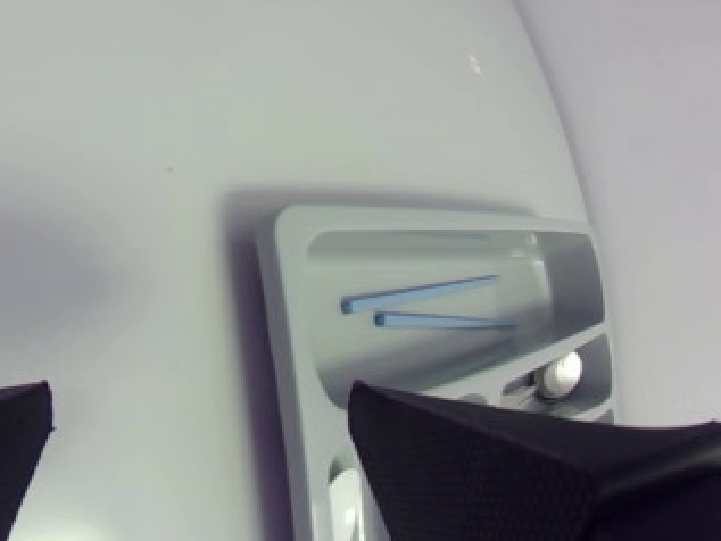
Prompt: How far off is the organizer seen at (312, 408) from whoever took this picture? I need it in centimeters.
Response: 18.6 centimeters

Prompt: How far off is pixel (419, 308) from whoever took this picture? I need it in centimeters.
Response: 30.5 centimeters

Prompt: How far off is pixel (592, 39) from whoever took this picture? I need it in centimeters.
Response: 63.8 centimeters

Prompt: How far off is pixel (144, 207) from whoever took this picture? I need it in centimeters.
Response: 18.4 centimeters

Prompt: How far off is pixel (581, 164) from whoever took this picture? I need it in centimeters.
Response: 67.3 centimeters

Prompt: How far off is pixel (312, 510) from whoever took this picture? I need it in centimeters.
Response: 17.9 centimeters

